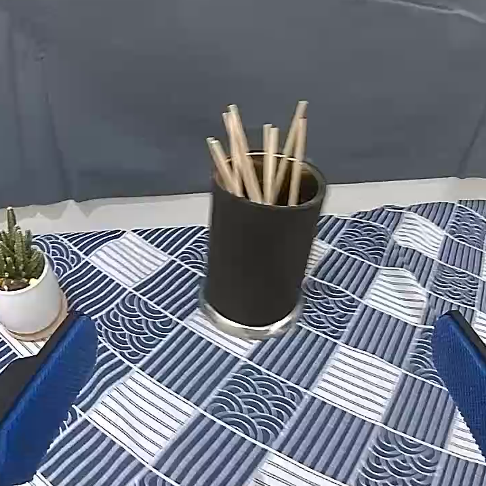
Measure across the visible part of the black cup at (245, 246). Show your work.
Physical span ≈ 9.3 cm
Edge pixels: (209, 244), (309, 252)
Apparent span = √((309 - 209)² + (252 - 244)²) = 100 px
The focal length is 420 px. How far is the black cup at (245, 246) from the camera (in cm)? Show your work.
Depth = focal length · physical span / apparent span = 420 · 9.3 / 100 = 39.1 cm
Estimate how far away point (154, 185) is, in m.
0.576
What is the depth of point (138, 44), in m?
0.459
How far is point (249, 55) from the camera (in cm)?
50.5
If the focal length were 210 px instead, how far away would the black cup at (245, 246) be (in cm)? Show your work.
Depth = focal length · physical span / apparent span = 210 · 9.3 / 100 = 19.5 cm
